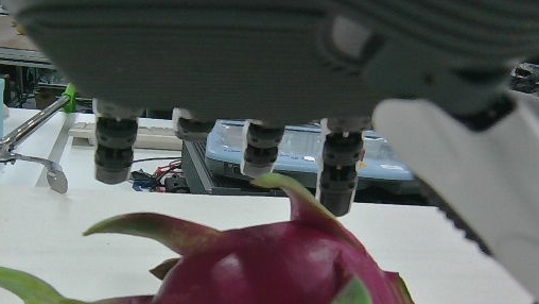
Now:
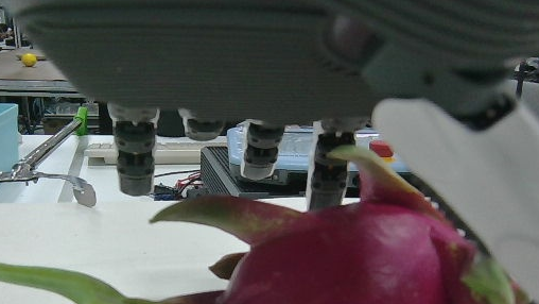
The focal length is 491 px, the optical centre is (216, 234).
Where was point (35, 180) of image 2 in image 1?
[12, 161]
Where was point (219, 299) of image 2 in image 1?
[147, 303]
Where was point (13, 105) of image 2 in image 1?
[0, 79]
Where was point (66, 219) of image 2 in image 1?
[37, 204]
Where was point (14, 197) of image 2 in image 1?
out of view
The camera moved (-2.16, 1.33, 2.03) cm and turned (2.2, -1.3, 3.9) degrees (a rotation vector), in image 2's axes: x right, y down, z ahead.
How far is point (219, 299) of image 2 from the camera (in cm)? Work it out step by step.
Same point in image 1: (147, 303)
Lens distortion: small
With the camera's turn undone = (147, 303) rotated by (-2.2, 1.3, -3.9) degrees = (163, 326)
Parallax in x = 163 - 219 = -56 px
Pixels from centre = 163 - 216 = -53 px
Depth = (focal length × move right - pixels from centre × move ahead) / parallax = (491 × (-2.16) - (-53) × 2.03) / (-56) = (-1060.56 - (-107.59)) / (-56) = -952.97 / (-56) = 17.0 cm
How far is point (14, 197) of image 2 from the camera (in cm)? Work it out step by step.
Same point in image 1: out of view, so can't triangulate
Depth by eye ≈ 70.7 cm
